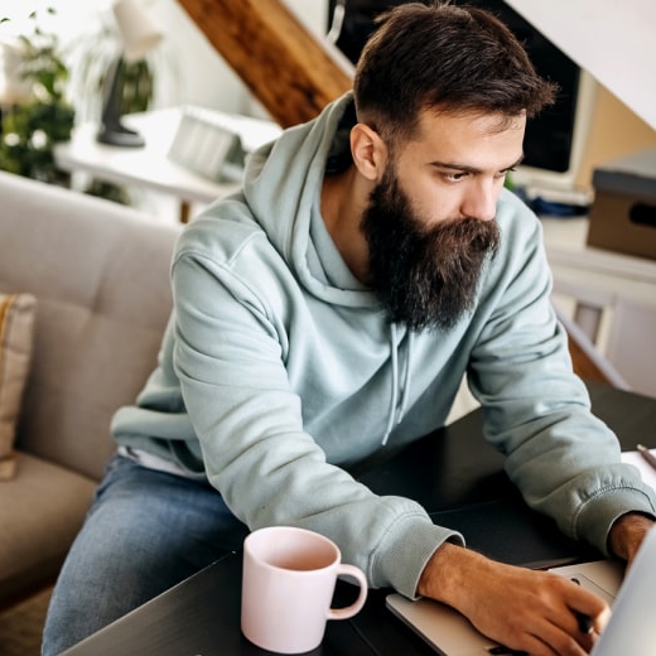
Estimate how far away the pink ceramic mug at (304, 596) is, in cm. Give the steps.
Edges: (292, 526), (292, 654)
Real span ≈ 10.8 cm
Span in pixels = 654 - 526 = 128 px
Focal length ≈ 1120 px
Distance from the camera = focal length * real span / span in pixels = 1120 * 10.8 / 128 = 94.5 cm
